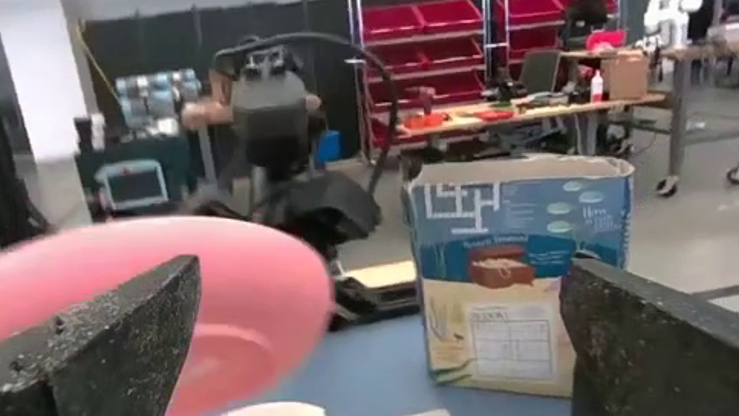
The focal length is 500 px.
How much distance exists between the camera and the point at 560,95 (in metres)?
3.432

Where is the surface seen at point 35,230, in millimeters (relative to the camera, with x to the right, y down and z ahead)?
(-415, 28, 583)

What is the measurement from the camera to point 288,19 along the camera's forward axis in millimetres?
3908

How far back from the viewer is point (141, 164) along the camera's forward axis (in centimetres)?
226.9

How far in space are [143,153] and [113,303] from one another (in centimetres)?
249.4

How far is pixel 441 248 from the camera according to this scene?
0.519 meters

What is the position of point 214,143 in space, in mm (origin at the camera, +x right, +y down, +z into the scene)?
(-821, -345, 2559)

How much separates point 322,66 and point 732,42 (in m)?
2.623

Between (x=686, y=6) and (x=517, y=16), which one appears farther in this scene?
(x=517, y=16)

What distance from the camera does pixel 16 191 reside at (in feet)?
1.867

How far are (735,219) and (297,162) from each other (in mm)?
3264

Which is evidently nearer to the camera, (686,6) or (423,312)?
(423,312)

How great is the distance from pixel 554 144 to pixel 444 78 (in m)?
0.943

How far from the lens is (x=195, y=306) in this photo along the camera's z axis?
102mm

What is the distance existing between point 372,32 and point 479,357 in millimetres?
3560

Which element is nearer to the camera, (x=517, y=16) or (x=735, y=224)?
(x=735, y=224)

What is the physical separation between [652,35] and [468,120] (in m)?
1.251

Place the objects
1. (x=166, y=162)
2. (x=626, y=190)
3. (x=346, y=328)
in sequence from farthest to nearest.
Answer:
(x=166, y=162) → (x=346, y=328) → (x=626, y=190)

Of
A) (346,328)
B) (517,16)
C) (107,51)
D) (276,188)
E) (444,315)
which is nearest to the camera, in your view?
(276,188)

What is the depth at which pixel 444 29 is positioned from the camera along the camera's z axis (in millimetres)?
3822

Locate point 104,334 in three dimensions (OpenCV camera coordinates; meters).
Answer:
(-0.038, 0.018, 0.068)

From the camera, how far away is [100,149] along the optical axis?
2279 mm

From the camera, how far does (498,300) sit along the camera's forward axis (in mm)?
531
